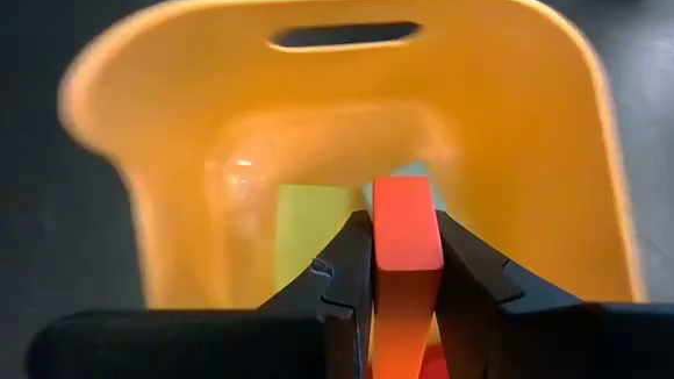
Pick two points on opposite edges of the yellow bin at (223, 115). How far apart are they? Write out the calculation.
Physical size ≈ 14.1 cm
Opposite edges: (96, 151), (617, 142)
Apparent size = √((617 - 96)² + (151 - 142)²) = 521 px
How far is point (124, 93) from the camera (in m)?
0.096
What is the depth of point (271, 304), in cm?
6.1
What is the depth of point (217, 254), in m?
0.154
